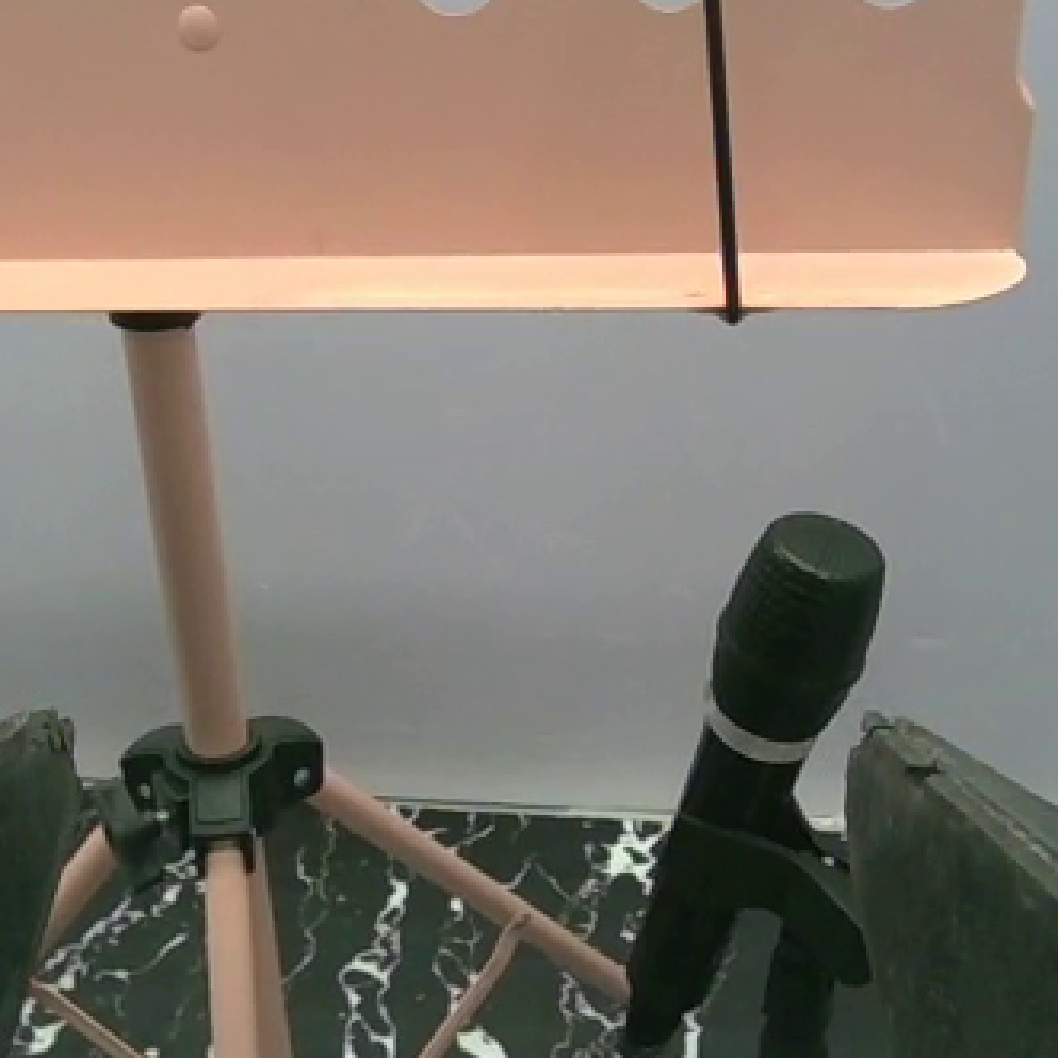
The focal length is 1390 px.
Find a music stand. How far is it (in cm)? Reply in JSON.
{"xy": [155, 68], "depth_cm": 28.4}
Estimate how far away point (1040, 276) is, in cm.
66.3
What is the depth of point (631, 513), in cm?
75.3
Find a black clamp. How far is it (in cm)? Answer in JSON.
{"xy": [202, 803], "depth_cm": 41.2}
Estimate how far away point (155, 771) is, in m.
0.427
